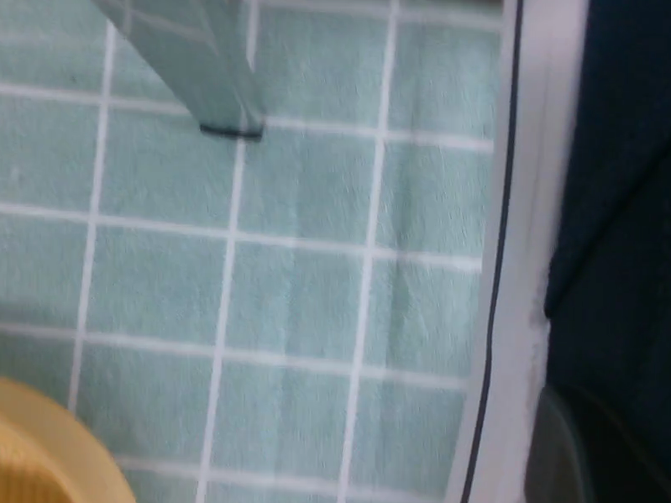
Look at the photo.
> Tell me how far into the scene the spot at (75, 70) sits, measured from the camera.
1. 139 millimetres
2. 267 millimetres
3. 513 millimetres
2.
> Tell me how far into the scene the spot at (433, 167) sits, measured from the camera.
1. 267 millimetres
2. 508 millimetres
1.
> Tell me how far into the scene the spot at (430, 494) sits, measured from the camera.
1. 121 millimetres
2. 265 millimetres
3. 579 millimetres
2.
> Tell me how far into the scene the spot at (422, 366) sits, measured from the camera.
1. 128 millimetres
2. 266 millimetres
2.
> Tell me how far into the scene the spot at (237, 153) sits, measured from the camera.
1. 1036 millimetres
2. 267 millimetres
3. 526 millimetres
2.
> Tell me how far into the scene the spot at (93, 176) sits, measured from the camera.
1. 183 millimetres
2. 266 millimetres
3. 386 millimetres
2.
